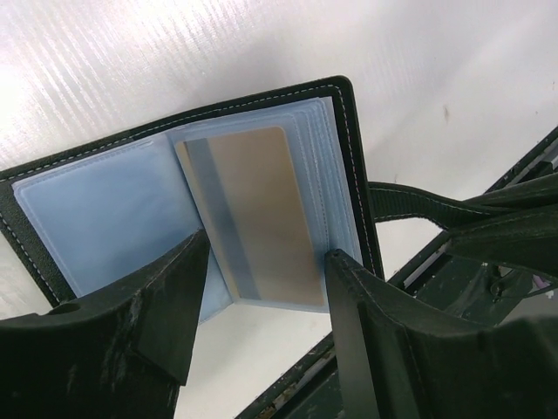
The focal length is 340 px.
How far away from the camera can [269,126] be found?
12.6cm

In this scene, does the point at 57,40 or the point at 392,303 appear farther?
the point at 57,40

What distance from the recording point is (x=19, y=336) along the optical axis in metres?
0.044

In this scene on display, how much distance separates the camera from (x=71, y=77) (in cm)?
13.1

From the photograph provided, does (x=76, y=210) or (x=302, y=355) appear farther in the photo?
(x=302, y=355)

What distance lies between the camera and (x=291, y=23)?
0.168 metres

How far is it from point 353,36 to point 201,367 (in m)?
0.203

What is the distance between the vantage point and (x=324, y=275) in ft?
0.490

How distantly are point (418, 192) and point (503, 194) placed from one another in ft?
0.087

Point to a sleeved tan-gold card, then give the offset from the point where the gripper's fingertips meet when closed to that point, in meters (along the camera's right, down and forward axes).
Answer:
(257,214), offset (-0.004, -0.018, -0.002)

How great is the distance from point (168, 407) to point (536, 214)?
4.91 inches

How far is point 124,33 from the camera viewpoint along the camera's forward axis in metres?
0.136

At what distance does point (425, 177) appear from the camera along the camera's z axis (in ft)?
0.805

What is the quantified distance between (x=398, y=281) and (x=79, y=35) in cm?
24.9

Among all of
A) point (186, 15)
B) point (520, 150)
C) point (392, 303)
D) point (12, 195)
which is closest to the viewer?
point (392, 303)

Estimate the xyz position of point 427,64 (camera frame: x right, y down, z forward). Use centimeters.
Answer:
(9.5, -9.7, 21.9)

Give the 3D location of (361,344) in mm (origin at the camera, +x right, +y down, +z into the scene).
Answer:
(21, 33, 87)

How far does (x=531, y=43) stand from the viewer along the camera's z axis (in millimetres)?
268
